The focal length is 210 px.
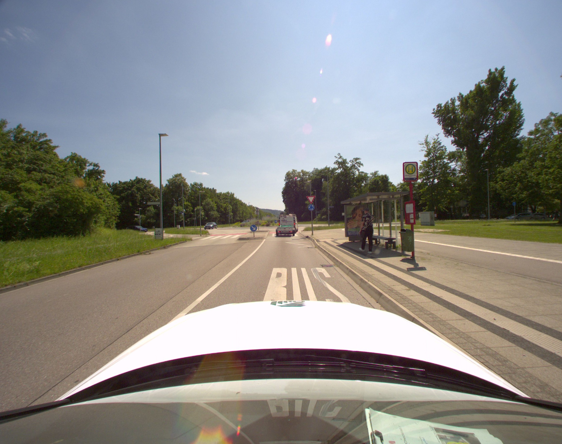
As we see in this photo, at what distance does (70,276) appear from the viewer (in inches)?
274

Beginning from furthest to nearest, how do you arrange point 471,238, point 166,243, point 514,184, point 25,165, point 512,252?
1. point 514,184
2. point 25,165
3. point 166,243
4. point 471,238
5. point 512,252

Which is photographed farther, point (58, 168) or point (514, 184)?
point (514, 184)

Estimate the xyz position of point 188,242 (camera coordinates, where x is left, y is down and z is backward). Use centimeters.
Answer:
(809, 184, -1771)

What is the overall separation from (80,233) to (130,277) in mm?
21096

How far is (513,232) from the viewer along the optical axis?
11593 mm

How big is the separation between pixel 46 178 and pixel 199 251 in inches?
699

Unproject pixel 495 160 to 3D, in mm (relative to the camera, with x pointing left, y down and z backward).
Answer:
(-47291, -13411, -47331)

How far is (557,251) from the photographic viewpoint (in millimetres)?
6494

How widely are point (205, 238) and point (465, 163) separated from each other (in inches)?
2720

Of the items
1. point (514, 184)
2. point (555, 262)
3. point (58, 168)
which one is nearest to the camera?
point (555, 262)

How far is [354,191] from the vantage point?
60609 millimetres

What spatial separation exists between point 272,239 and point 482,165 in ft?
182

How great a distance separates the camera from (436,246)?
8939mm

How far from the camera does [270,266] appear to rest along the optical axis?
719 cm

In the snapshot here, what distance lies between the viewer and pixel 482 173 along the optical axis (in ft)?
156

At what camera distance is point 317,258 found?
8583mm

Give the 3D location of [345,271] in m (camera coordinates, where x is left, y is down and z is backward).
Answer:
(-1.77, 1.45, -6.13)

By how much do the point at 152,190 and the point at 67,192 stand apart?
59827 millimetres

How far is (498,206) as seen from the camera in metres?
52.2

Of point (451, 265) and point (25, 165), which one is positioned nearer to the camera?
point (451, 265)

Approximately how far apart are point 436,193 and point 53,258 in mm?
64384

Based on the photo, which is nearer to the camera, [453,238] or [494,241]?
[494,241]
